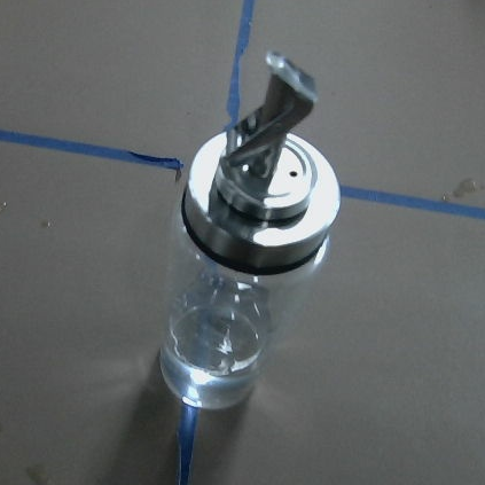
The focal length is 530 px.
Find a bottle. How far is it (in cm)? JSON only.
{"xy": [256, 216], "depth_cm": 16.9}
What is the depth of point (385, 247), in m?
0.371
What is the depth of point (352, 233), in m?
0.373
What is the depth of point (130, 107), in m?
0.410
